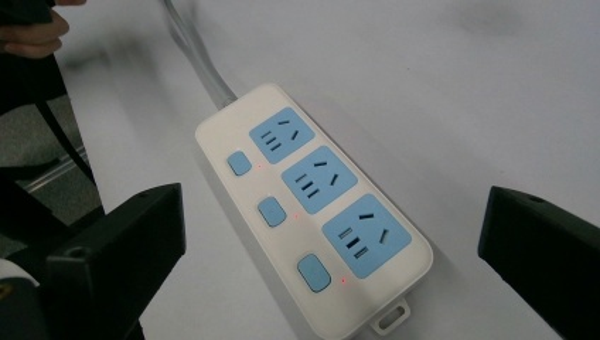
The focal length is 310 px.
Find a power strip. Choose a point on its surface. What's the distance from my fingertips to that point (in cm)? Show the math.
Where the fingertips would meet: pixel (323, 193), depth ≈ 11.2 cm
Power strip: pixel (348, 252), depth ≈ 15.5 cm
Forward = object depth - fingertip depth = 15.5 - 11.2 = 4.3 cm
Right of the fingertips ≈ 1.6 cm
Down from the fingertips ≈ 3.3 cm
Distance = √(forward² + right² + down²) = √(4.3² + 1.6² + 3.3²) = 5.7 cm
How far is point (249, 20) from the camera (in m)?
0.319
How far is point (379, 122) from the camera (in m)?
0.224
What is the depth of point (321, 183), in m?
0.177
